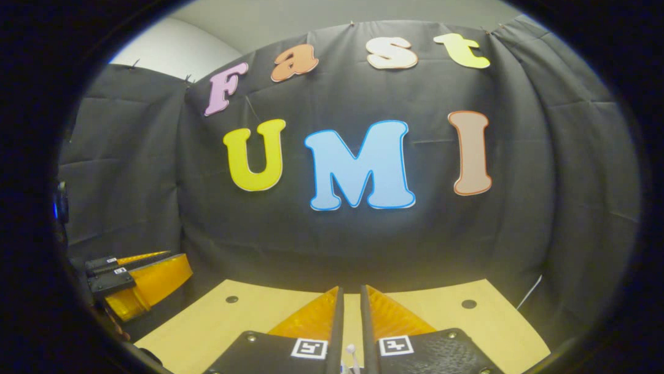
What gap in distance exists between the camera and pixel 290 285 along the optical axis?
67.3 centimetres

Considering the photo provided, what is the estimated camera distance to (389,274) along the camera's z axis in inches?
22.79

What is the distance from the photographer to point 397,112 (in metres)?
0.549

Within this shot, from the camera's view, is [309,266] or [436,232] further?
[309,266]

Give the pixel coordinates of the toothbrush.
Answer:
[351, 349]

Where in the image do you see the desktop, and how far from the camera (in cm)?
[218,328], 37.7 cm

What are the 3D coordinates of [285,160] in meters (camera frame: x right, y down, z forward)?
(-0.152, -0.103, 0.650)

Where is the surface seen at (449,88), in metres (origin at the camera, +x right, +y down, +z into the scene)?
(0.361, -0.376, 0.500)

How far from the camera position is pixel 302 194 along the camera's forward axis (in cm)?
64.0

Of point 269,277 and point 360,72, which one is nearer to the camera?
point 360,72

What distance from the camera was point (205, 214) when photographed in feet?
2.509

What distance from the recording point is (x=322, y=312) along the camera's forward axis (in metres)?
0.095

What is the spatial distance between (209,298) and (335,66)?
1.060 metres

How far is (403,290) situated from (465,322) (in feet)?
0.876

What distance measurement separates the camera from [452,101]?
1.645ft

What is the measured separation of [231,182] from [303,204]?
0.323 meters

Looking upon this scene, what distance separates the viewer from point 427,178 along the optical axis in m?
0.534

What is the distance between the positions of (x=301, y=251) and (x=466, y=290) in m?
0.597

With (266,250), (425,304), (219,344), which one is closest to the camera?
(219,344)
